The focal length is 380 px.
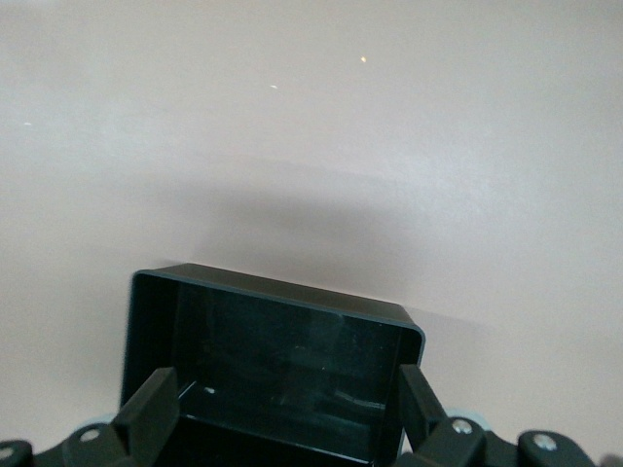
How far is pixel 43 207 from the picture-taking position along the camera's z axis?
53.6 centimetres

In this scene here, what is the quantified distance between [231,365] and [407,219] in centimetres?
30.5

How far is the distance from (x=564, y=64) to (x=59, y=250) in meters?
0.693

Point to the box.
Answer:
[282,304]

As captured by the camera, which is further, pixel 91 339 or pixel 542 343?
pixel 91 339

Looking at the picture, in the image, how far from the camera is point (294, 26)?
46.0 centimetres

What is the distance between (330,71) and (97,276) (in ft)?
1.396

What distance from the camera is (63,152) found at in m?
0.522

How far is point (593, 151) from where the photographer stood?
0.423 meters

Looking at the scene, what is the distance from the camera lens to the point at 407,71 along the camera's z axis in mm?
445

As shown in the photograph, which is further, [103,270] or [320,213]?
[103,270]

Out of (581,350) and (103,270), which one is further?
(103,270)

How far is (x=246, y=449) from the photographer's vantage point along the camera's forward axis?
486 mm

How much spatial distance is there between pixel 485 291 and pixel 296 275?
235mm

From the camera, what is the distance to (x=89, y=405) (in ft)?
1.828

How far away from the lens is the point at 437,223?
0.457m

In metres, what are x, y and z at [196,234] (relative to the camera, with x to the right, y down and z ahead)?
(-0.158, 0.000, 0.505)

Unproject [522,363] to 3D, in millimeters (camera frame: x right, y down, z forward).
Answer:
(255, 158, 458)
